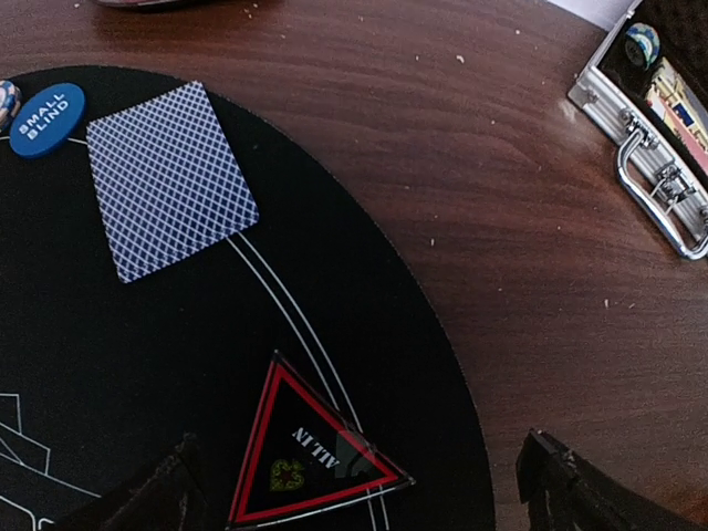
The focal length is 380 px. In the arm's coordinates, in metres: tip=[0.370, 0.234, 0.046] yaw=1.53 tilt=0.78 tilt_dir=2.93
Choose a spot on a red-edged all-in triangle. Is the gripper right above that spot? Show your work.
Red-edged all-in triangle: pixel (308, 464)
Going straight down, the gripper lands at: (350, 447)
Gap right in the picture ≈ -0.015 m
Gap up in the picture ≈ -0.006 m
Picture right, in the arm's axes = (cos(yaw), sin(yaw)) = (cos(1.53), sin(1.53)) = (0.041, 0.999)
Picture up, in the arm's axes = (-sin(yaw), cos(yaw)) = (-0.999, 0.041)
Move = gap right × picture right + gap up × picture up = -0.015 × (0.041, 0.999) + (-0.006) × (-0.999, 0.041) = (0.005, -0.015) m
Target = tip + move = (0.370, 0.234) + (0.005, -0.015) = (0.375, 0.219) m
Length of the move = √(0.005² + (-0.015)²) = 0.016 m
Lined up (within 0.02 m)? 0.016 < 0.02, so yes
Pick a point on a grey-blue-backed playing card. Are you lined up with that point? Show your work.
Grey-blue-backed playing card: pixel (173, 193)
Going straight down, the gripper lands at: (350, 447)
Gap right in the picture ≈ -0.075 m
Gap up in the picture ≈ 0.096 m
Picture right, in the arm's axes = (cos(yaw), sin(yaw)) = (cos(1.53), sin(1.53)) = (0.041, 0.999)
Picture up, in the arm's axes = (-sin(yaw), cos(yaw)) = (-0.999, 0.041)
Move = gap right × picture right + gap up × picture up = -0.075 × (0.041, 0.999) + 0.096 × (-0.999, 0.041) = (-0.099, -0.071) m
Target = tip + move = (0.370, 0.234) + (-0.099, -0.071) = (0.271, 0.163) m
Length of the move = √((-0.099)² + (-0.071)²) = 0.122 m
Lined up (within 0.02 m)? 0.122 ≥ 0.02, so no
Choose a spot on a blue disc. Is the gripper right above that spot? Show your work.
Blue disc: pixel (48, 118)
Going straight down, the gripper lands at: (350, 447)
Gap right in the picture ≈ -0.159 m
Gap up in the picture ≈ 0.138 m
Picture right, in the arm's axes = (cos(yaw), sin(yaw)) = (cos(1.53), sin(1.53)) = (0.041, 0.999)
Picture up, in the arm's axes = (-sin(yaw), cos(yaw)) = (-0.999, 0.041)
Move = gap right × picture right + gap up × picture up = -0.159 × (0.041, 0.999) + 0.138 × (-0.999, 0.041) = (-0.144, -0.153) m
Target = tip + move = (0.370, 0.234) + (-0.144, -0.153) = (0.226, 0.081) m
Length of the move = √((-0.144)² + (-0.153)²) = 0.210 m
Lined up (within 0.02 m)? 0.210 ≥ 0.02, so no
